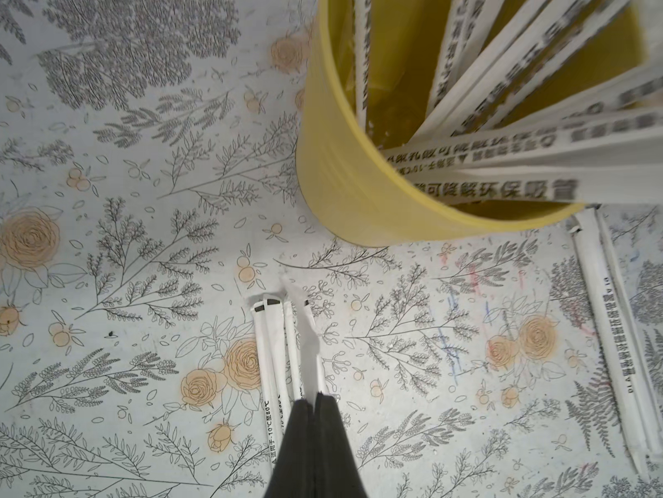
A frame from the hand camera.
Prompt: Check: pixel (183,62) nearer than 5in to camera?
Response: No

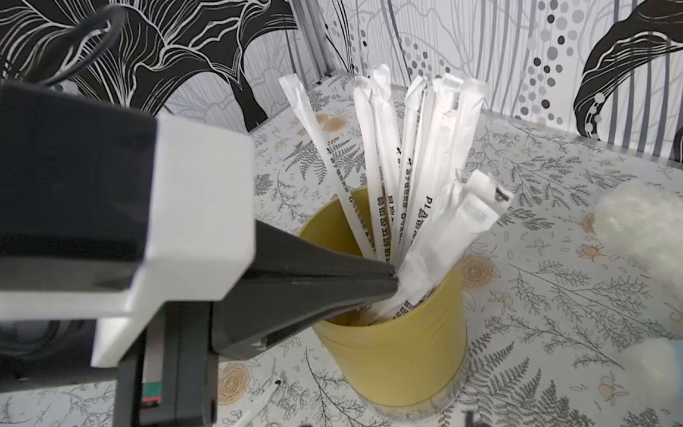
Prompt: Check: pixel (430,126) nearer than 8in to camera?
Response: No

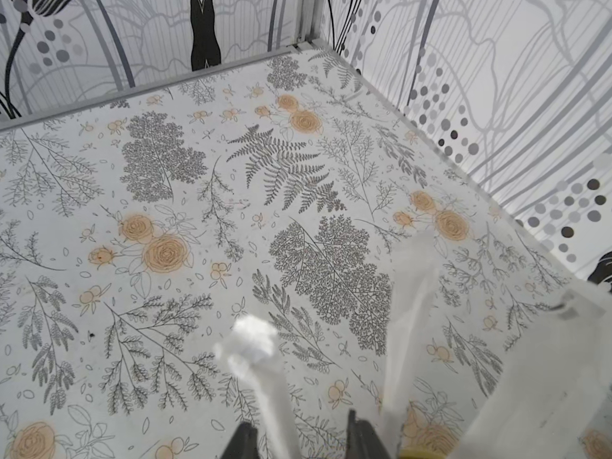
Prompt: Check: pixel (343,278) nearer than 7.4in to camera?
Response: No

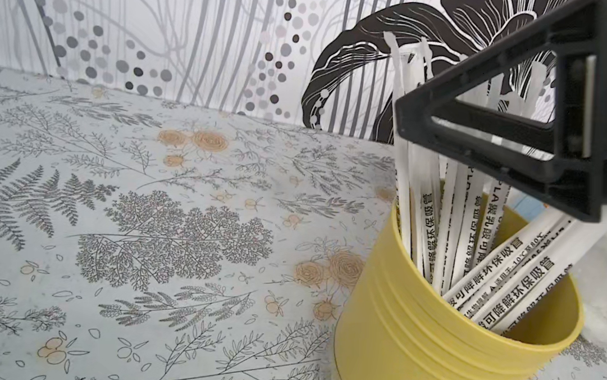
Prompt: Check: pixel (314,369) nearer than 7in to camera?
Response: No

